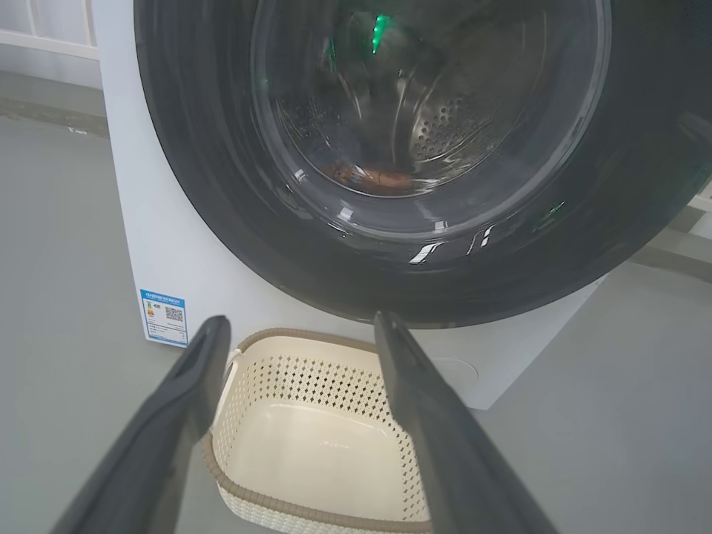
[request] Give the depth of the washing machine door at column 194, row 147 relative to the camera.
[reply] roughly 32.6 cm
[request] What depth does the camera see the spot at column 675, row 256 at?
[reply] roughly 123.5 cm
[request] Camera distance of the spot at column 632, row 270?
[reply] roughly 118.2 cm
[request] Estimate the camera's range to the spot at column 478, row 162.
[reply] roughly 39.3 cm
